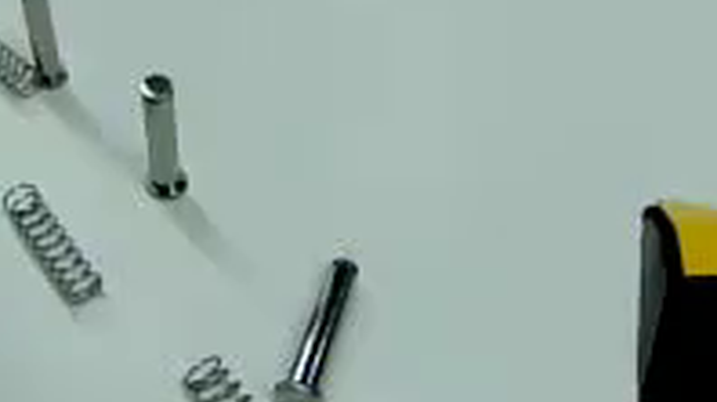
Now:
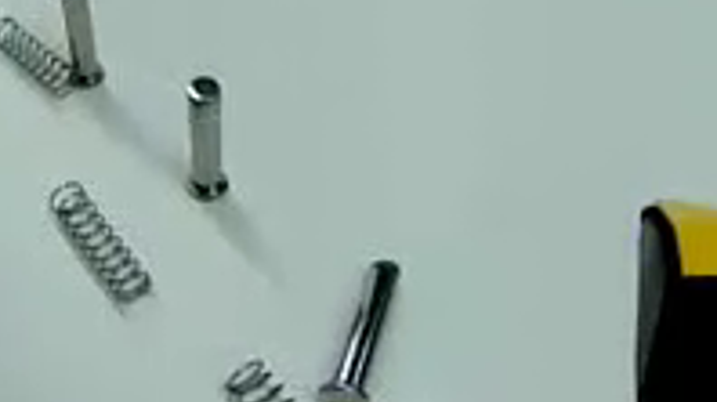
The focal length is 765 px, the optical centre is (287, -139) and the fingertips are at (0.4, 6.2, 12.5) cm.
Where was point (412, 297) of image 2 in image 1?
[370, 295]
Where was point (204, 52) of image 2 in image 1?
[163, 53]
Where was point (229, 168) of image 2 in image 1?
[185, 168]
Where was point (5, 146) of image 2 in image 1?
out of view
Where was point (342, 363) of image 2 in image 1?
[297, 362]
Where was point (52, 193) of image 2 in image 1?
[6, 195]
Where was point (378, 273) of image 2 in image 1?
[335, 271]
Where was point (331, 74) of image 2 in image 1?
[294, 72]
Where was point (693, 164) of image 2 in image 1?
[671, 160]
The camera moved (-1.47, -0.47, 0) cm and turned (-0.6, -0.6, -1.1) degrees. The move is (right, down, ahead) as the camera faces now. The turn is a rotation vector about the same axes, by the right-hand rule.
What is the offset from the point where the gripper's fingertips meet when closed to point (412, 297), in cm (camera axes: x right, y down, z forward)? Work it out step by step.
Match in image 1: (370, 295)
Lens distortion: too large to triangulate
Estimated depth ≈ 24.3 cm
Right of the camera ≈ 4.5 cm
Down from the camera ≈ 15.8 cm
From the fingertips = (right, down, depth) - fingertips = (4.5, 15.8, 24.3) - (0.4, 6.2, 12.5) = (4.1, 9.6, 11.8) cm
Would closing now pinch that exact spot? no
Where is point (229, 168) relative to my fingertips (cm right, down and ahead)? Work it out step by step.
Match in image 1: (185, 168)
Lens distortion: too large to triangulate
Estimated depth ≈ 29.5 cm
Right of the camera ≈ -2.4 cm
Down from the camera ≈ 12.6 cm
From the fingertips = (right, down, depth) - fingertips = (-2.4, 12.6, 29.5) - (0.4, 6.2, 12.5) = (-2.8, 6.4, 17.0) cm
Would closing now pinch that exact spot? no
